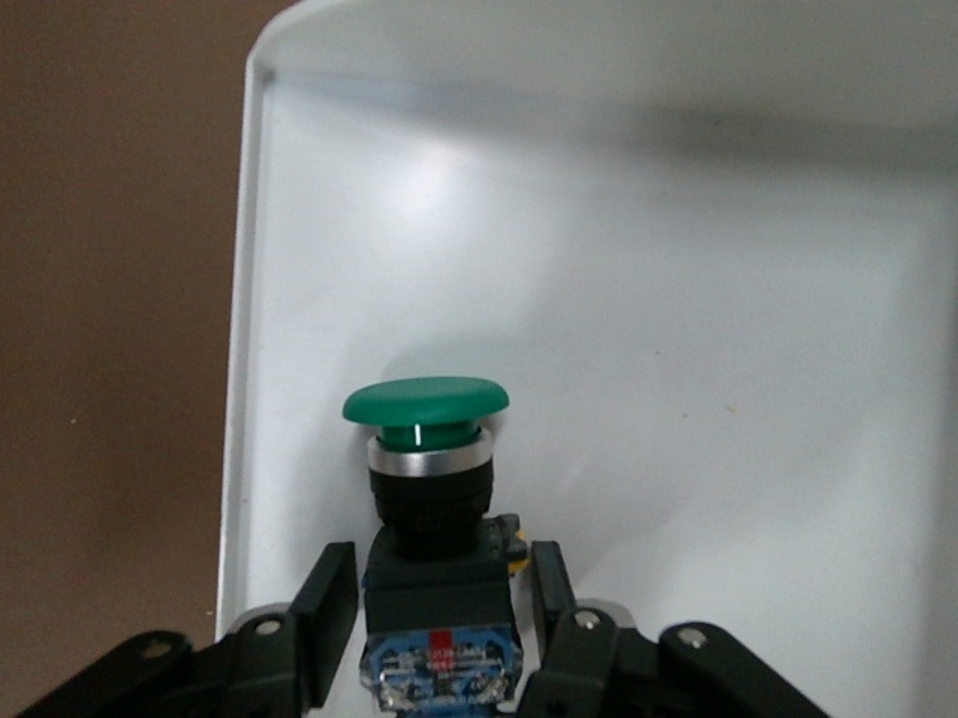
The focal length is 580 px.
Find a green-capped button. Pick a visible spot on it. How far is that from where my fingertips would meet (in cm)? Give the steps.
Where the fingertips would meet: at (444, 572), depth: about 16.4 cm
Green-capped button: at (427, 412), depth: about 12.8 cm
Forward = object depth - fingertip depth = 12.8 - 16.4 = -3.6 cm
Right of the fingertips: about -0.1 cm
Down from the fingertips: about -4.9 cm
Total distance = sqrt(forward^2 + right^2 + down^2) = sqrt((-3.6)^2 + (-0.1)^2 + (-4.9)^2) = 6.1 cm
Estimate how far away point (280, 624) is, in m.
0.116
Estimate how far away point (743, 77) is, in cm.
15.7
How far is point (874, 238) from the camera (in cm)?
17.2
